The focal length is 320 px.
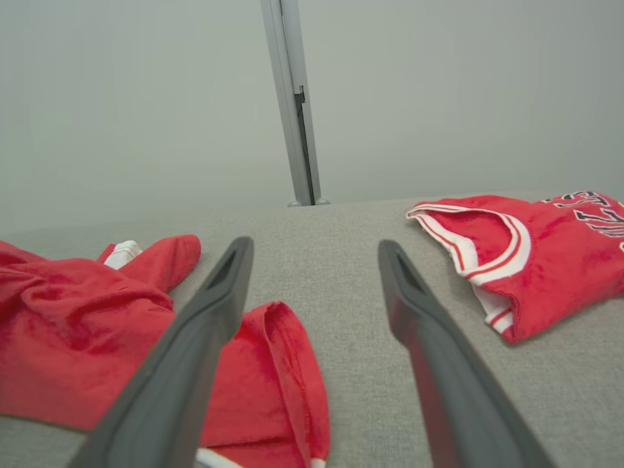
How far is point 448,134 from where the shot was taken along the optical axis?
26.00 inches

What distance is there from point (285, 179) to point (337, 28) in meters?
0.33

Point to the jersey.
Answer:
(561, 253)

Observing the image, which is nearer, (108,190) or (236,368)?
(236,368)

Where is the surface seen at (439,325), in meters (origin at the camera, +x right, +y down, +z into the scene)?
(0.029, 0.021, 0.073)

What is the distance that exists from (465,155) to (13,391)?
76.5 cm

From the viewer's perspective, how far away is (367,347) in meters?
0.23

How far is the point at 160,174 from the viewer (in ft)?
2.59

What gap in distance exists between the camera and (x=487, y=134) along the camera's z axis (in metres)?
0.65

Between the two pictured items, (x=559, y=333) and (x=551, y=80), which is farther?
(x=551, y=80)

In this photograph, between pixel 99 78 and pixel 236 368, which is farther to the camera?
pixel 99 78

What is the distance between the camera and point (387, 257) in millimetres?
96

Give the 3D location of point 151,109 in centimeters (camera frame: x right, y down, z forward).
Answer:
(-36.1, -28.0, 70.8)

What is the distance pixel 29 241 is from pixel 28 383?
0.40m

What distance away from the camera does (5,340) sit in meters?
0.23

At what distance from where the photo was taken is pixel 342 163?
723 millimetres

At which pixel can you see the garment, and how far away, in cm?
(54, 325), 22.3 cm

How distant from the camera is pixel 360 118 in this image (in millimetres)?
667

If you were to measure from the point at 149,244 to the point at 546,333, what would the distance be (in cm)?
43.5
